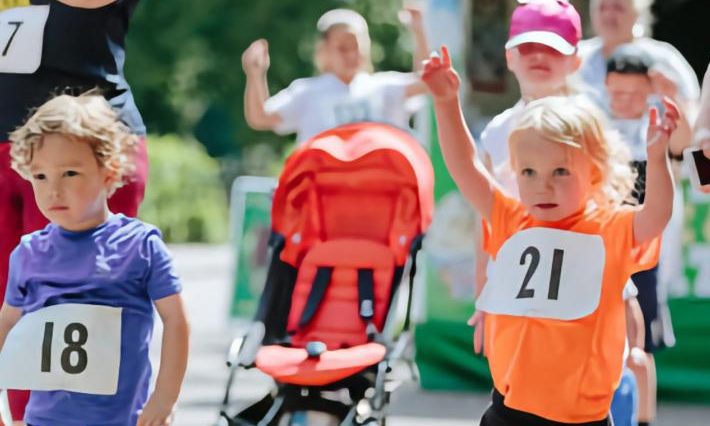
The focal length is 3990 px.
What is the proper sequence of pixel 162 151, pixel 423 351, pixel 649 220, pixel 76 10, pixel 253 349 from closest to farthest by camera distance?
pixel 649 220 → pixel 76 10 → pixel 253 349 → pixel 423 351 → pixel 162 151

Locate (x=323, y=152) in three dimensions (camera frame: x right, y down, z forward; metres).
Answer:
(-0.12, -0.22, 14.73)

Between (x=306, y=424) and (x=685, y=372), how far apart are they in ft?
24.2

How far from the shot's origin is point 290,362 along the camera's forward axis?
13671 millimetres

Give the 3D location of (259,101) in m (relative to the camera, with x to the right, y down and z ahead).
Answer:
(-0.41, -0.48, 17.10)

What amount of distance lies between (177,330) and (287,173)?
6372 millimetres

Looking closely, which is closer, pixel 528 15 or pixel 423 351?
pixel 528 15

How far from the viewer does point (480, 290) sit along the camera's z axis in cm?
912

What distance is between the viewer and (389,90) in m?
19.2

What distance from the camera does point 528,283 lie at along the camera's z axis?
832 centimetres

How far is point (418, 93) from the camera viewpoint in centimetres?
1944

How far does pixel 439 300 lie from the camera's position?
21.6m

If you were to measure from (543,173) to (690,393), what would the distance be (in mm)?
12564

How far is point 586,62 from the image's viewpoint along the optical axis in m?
16.2

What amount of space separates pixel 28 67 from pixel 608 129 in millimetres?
2961

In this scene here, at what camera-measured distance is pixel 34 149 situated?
854cm

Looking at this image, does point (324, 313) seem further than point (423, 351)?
No

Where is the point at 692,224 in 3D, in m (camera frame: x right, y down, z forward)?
(1.73, 0.06, 20.54)

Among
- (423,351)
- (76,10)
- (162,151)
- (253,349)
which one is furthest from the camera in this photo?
(162,151)

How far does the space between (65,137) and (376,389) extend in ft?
16.8

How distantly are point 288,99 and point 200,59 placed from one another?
60504mm

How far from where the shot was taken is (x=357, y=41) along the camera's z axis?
64.1ft

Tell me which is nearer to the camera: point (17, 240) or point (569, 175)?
point (569, 175)
